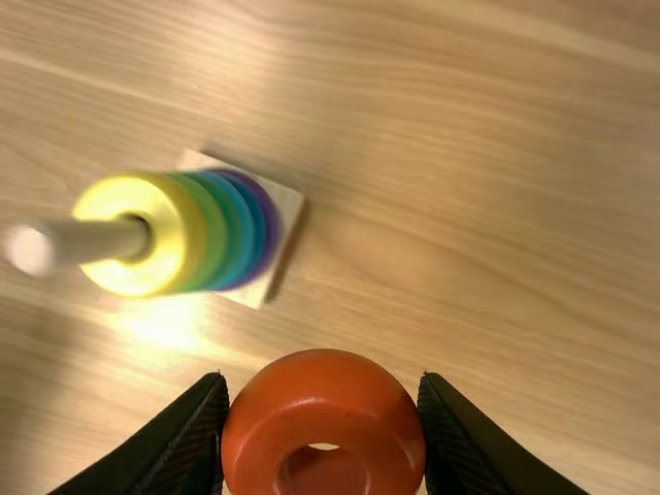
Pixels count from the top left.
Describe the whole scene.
A gripper with two black fingers holds an orange-red ring above a surface with a wood-grain look. To the upper left of the gripper, a stacking toy stands on a square base, with yellow, green, blue and purple rings on its peg. The rest of the surface in view is empty, and a bright reflection shines near the toy.
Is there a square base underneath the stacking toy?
Yes, there is.
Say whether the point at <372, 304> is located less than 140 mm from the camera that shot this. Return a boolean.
false
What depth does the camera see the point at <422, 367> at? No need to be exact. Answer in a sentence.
The distance from the camera to the point at <422, 367> is 288 mm.
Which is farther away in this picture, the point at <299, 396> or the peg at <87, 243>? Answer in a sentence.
Seen from the camera, of the point at <299, 396> and the peg at <87, 243> the further one is the peg at <87, 243>.
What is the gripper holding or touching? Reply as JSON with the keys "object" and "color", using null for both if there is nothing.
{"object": "ring", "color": "orange-red"}
